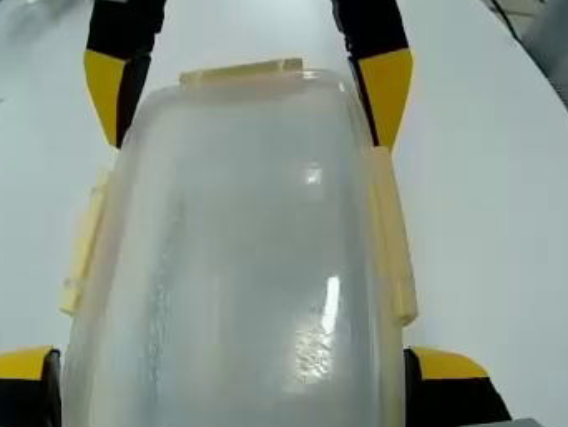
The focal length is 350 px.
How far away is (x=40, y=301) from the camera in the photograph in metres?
0.188

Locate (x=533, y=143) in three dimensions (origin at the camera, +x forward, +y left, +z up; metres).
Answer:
(0.206, -0.185, 0.046)

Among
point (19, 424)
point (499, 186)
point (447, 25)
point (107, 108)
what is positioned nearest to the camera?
point (19, 424)

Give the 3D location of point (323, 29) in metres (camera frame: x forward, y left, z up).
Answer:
(0.299, -0.040, 0.172)

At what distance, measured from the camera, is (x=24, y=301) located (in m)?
0.189

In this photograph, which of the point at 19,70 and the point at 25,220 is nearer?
the point at 25,220

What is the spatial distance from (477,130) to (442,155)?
0.040 meters

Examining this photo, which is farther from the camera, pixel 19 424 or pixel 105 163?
pixel 105 163

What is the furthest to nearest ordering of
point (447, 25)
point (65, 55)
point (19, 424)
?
1. point (65, 55)
2. point (447, 25)
3. point (19, 424)

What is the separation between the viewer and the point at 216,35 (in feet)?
1.036

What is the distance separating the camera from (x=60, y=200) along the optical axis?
0.230 m

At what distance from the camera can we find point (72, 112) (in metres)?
0.287

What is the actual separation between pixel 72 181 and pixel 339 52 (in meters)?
0.245

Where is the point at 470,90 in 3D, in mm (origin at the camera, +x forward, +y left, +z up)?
(238, -150, 93)

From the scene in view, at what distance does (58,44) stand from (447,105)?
497 millimetres

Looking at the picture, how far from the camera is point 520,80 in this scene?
24.0 cm

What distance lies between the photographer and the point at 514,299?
15.8 cm

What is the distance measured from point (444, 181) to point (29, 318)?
11.08 inches

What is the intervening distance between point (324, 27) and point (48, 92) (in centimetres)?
31.0

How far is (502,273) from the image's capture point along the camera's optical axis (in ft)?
0.547

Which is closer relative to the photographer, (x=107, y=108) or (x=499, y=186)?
(x=107, y=108)

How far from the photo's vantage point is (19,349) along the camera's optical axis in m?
0.170

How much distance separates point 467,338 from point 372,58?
138 millimetres
